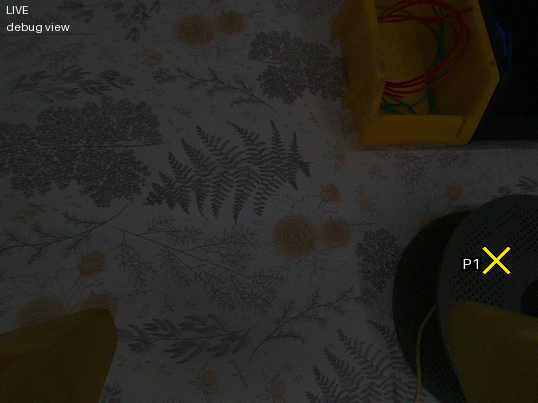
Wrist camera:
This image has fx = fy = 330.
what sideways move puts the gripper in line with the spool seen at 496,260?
Just about 17.8 cm to the right.
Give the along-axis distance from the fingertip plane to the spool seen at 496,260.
About 14.5 cm.
